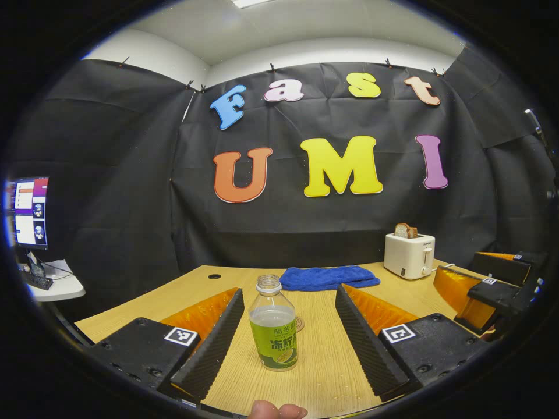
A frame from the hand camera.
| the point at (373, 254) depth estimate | 0.700 m |
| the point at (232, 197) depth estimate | 0.832 m |
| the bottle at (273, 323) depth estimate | 0.162 m |
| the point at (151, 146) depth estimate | 0.780 m |
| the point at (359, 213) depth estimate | 0.708 m |
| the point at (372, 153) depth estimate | 0.714 m |
